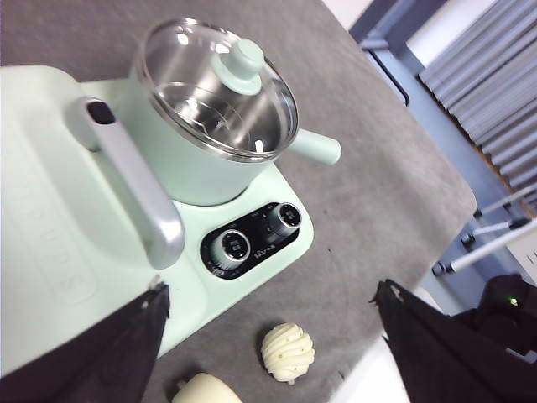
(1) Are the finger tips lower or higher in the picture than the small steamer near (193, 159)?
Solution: lower
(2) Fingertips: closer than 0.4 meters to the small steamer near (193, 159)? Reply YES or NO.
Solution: YES
